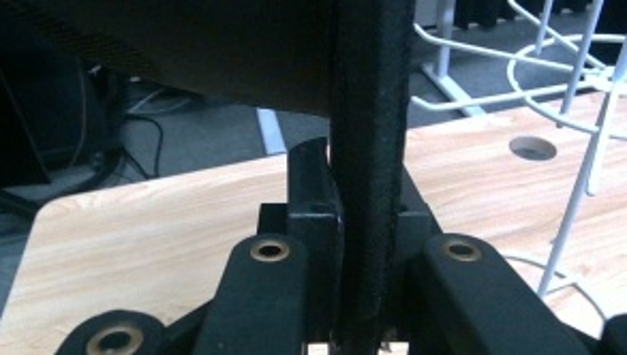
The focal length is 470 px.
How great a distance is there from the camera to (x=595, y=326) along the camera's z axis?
0.352 meters

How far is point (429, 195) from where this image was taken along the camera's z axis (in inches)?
18.87

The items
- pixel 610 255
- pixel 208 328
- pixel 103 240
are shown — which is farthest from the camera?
pixel 103 240

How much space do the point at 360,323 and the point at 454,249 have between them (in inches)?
0.80

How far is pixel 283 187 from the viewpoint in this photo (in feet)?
1.649

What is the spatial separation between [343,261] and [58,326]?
37.9cm

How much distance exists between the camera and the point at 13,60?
1195mm

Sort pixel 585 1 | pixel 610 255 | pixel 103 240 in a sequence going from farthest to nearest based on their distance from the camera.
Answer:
pixel 585 1
pixel 103 240
pixel 610 255

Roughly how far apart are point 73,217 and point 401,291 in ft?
1.583

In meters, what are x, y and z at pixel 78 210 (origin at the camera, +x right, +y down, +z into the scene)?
(-0.254, 0.036, 0.491)

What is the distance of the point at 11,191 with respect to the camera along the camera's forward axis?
135.8 cm

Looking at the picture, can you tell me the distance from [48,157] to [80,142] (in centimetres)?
10.4

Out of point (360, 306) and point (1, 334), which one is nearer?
point (360, 306)

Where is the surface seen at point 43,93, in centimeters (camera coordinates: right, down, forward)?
(-76.2, -23.9, 127.0)

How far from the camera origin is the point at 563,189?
0.477 metres

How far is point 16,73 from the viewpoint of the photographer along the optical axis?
121.5 centimetres

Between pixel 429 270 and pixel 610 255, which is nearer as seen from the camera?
pixel 429 270

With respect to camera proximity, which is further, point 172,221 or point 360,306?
point 172,221

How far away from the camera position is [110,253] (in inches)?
17.25

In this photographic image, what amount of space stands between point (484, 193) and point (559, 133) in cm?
15.7

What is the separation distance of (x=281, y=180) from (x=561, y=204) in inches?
11.11

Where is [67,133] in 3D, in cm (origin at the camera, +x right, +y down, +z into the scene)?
(-73.9, -13.2, 135.8)

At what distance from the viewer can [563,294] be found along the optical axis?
0.376 metres
